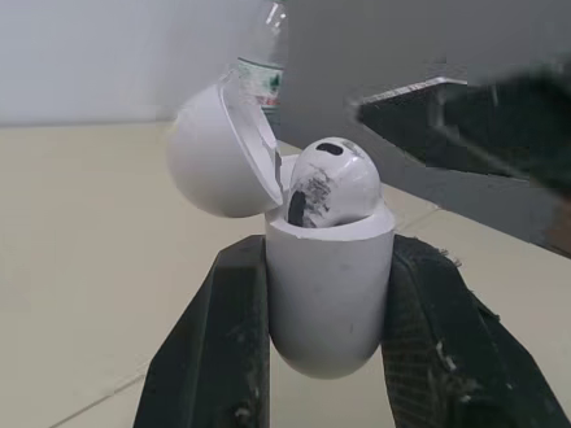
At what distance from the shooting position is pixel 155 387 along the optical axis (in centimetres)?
6.3

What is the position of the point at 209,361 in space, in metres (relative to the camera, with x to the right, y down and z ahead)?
(-0.009, 0.018, 0.063)

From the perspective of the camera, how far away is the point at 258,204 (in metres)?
0.077

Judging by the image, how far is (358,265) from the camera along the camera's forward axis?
0.244 ft

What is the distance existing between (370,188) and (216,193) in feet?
0.076

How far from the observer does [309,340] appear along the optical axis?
80mm

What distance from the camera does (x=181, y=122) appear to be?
0.076 meters

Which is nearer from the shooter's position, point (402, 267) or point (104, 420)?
point (402, 267)

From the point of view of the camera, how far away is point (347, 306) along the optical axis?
0.252 feet

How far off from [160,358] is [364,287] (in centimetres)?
3.1

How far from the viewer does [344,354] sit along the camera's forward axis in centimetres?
8.1

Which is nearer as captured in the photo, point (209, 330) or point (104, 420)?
point (209, 330)

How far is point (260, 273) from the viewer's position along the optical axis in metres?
0.078

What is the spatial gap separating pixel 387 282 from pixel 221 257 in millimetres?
27

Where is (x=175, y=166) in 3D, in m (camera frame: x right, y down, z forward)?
(-0.017, -0.007, 0.077)

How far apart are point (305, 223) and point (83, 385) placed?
0.713 ft

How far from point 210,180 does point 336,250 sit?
0.069 feet

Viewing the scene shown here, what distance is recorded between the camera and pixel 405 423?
7.3cm

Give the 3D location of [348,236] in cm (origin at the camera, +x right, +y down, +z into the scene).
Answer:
(0.9, 0.3, 7.3)
